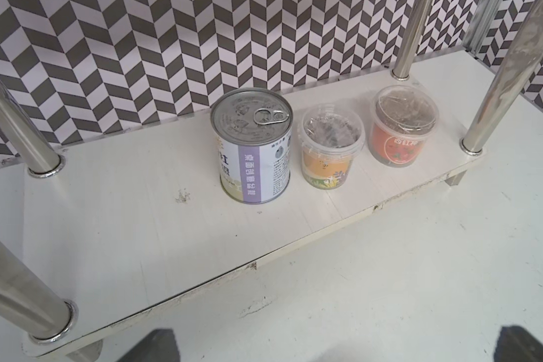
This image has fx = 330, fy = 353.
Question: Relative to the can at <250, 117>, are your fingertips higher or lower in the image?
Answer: Lower.

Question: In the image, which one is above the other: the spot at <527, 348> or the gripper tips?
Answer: The gripper tips.

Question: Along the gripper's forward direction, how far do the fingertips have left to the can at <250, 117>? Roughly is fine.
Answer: Roughly 9 inches.

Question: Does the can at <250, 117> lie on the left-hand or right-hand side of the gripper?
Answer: Left.

